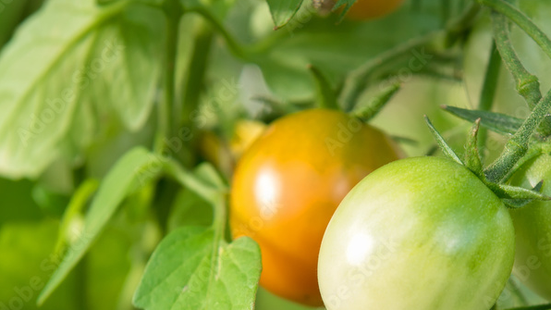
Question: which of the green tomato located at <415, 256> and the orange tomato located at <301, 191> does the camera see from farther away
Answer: The orange tomato.

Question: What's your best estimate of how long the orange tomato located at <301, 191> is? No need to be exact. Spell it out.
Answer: Four centimetres.

